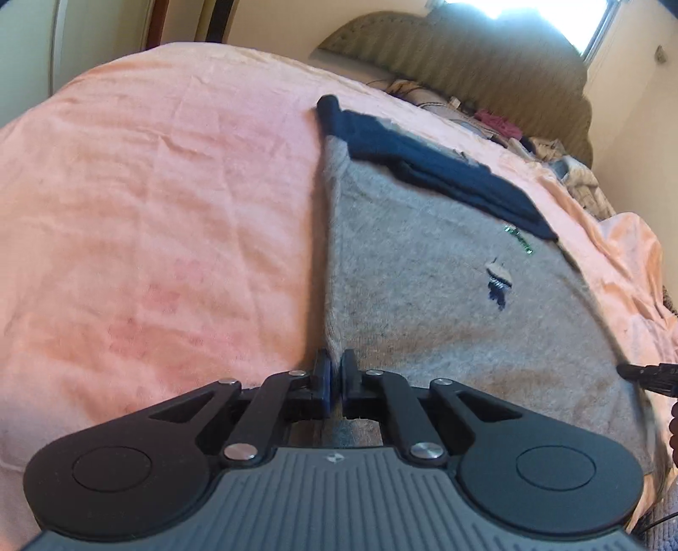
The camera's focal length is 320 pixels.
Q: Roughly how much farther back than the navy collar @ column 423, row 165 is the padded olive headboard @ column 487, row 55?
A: Something like 0.776 m.
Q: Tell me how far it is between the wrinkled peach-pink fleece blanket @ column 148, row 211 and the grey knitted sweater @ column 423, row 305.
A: Roughly 0.190 m in a straight line.
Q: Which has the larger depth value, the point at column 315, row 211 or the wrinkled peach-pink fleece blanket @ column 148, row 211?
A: Looks like the point at column 315, row 211.
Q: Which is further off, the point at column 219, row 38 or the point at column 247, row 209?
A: The point at column 219, row 38 lies farther out.
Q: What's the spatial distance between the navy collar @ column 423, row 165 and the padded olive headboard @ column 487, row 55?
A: They're about 1.404 m apart.
